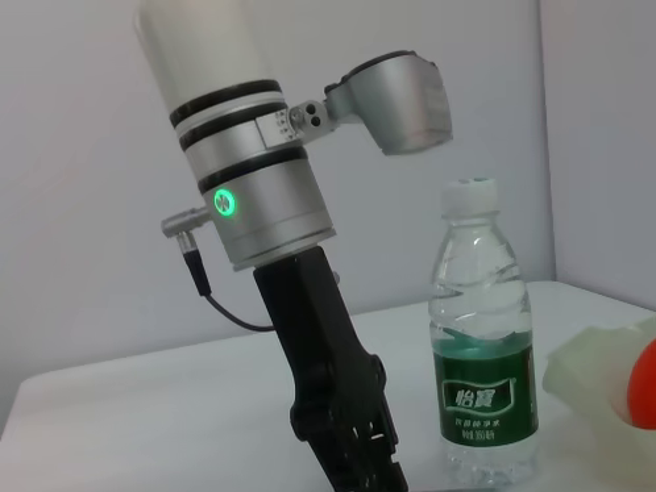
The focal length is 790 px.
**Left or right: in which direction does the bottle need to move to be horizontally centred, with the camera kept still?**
left

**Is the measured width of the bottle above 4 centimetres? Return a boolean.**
True

